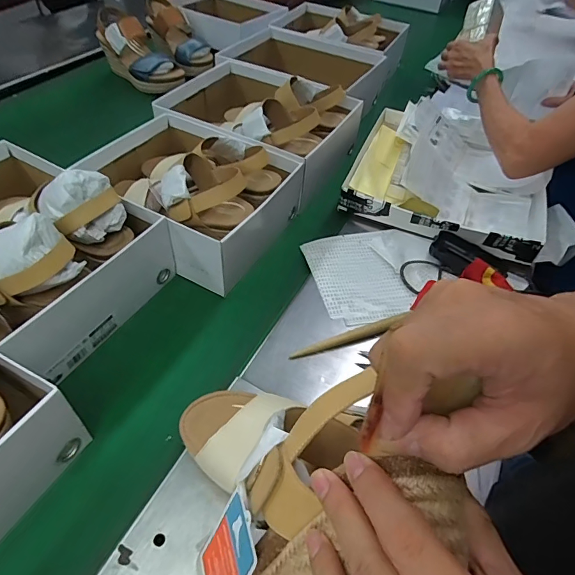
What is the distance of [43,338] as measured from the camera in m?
0.455

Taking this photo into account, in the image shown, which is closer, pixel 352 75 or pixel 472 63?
pixel 472 63

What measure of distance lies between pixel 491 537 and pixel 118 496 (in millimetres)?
343

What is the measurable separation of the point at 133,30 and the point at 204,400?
3.052ft

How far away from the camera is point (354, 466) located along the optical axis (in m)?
0.186

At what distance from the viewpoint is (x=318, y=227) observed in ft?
2.209

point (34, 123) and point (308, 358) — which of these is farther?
point (34, 123)

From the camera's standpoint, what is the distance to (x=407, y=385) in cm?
15.0

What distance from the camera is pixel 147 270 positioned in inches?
21.93

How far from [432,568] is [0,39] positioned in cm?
205.6

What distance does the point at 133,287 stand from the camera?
0.546 m

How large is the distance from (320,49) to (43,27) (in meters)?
1.186

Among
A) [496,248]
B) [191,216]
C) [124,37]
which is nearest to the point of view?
[191,216]

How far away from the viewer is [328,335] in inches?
20.83

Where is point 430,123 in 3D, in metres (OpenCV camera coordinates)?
(0.269, -0.307, 0.773)

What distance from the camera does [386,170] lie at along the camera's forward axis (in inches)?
30.42

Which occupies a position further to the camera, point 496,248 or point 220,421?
point 496,248

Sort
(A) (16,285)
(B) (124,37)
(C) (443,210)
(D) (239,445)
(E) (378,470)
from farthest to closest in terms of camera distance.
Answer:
1. (B) (124,37)
2. (C) (443,210)
3. (A) (16,285)
4. (D) (239,445)
5. (E) (378,470)

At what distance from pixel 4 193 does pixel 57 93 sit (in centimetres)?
52.5

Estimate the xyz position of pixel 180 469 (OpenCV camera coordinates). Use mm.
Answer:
(-106, 180, 408)

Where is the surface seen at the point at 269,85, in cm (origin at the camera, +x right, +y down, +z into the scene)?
(-3.6, -40.8, 83.5)

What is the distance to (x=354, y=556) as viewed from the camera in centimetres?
16.6

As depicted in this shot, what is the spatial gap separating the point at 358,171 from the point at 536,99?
49.8cm
